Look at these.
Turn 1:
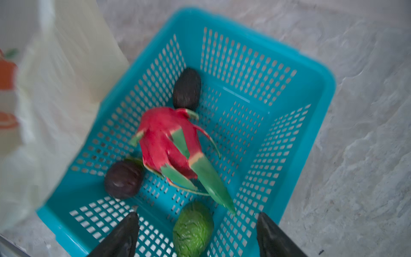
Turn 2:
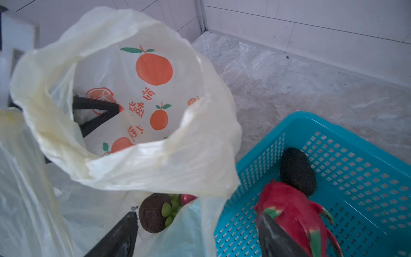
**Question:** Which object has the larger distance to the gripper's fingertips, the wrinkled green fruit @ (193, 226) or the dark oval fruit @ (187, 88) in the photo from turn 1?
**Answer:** The dark oval fruit.

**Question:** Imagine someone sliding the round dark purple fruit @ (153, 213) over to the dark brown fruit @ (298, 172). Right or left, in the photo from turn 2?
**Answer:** Right.

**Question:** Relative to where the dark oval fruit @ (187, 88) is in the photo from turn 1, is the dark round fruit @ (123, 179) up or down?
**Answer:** Down.

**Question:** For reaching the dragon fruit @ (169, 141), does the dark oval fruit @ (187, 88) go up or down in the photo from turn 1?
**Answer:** Down.

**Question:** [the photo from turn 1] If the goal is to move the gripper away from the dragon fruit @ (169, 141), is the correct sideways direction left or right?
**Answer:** Right.

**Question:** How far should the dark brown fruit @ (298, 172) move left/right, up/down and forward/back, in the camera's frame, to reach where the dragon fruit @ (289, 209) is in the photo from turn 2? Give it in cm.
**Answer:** Left: 5.0 cm, down: 3.9 cm and back: 5.4 cm.

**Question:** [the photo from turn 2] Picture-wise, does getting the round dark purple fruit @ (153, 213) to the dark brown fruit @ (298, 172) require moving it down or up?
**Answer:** Up.

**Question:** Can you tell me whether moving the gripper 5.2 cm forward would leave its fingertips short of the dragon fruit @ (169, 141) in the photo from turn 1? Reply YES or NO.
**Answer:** YES.

